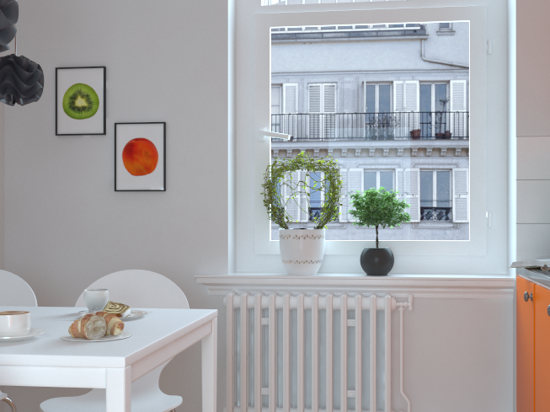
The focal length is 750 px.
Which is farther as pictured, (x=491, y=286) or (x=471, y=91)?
(x=471, y=91)

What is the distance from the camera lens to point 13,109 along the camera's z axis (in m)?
3.64

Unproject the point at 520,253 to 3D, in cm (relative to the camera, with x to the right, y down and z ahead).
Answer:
(105, 20, 317)

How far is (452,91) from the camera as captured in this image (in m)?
3.48

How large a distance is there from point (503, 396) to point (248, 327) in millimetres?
1170

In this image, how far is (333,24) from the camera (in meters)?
3.56

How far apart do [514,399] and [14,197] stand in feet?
8.18

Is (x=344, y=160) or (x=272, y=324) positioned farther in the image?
(x=344, y=160)

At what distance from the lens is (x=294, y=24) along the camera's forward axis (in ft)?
11.8

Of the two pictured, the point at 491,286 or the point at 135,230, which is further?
the point at 135,230

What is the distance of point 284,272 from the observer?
3562mm

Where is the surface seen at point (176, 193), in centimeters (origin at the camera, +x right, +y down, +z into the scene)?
(-46, -6, 350)

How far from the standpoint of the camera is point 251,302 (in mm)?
3337

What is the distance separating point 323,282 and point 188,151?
0.88 metres

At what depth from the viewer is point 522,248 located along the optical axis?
317 cm

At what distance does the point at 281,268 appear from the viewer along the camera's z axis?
3.60 m

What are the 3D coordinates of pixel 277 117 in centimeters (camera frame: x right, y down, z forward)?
(1, -43, 360)

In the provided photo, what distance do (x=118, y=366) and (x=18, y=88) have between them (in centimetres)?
114

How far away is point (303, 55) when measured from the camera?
3589 mm

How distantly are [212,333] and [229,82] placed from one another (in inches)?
59.4

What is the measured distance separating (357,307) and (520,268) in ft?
2.30
